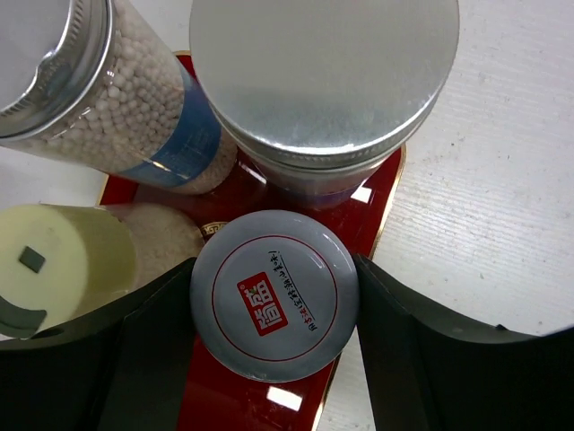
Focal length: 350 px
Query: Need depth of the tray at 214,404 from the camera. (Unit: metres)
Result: It's 0.220 metres away.
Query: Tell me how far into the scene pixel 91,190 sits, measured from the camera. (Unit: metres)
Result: Looks like 0.237 metres.
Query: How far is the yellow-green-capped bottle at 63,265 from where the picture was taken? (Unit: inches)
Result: The depth is 4.7 inches.
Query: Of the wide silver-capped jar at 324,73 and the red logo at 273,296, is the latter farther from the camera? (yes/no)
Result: Yes.
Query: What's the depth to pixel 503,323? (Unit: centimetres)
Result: 21.1 centimetres.
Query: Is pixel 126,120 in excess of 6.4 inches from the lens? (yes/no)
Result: No.
